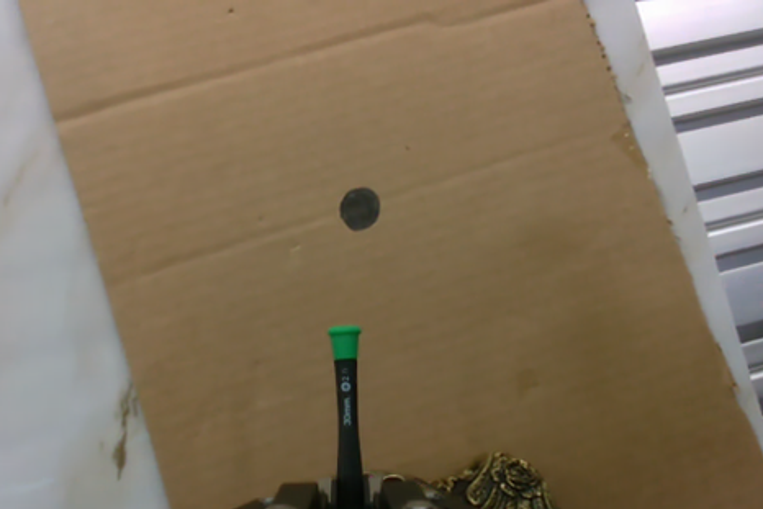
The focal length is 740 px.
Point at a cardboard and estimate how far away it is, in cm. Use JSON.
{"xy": [243, 107], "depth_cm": 38.5}
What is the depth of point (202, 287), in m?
0.372
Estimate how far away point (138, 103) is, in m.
0.381
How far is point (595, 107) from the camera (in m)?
0.403
